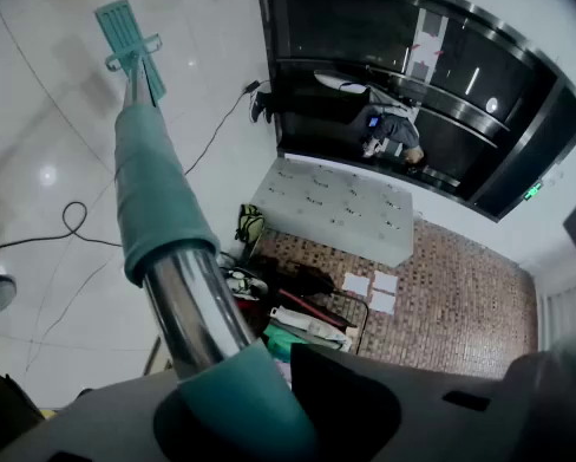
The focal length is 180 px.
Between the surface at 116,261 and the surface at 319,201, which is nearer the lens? The surface at 116,261
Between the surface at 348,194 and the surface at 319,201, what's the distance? 35 cm
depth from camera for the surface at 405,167 198 cm
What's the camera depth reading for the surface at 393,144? 183 cm
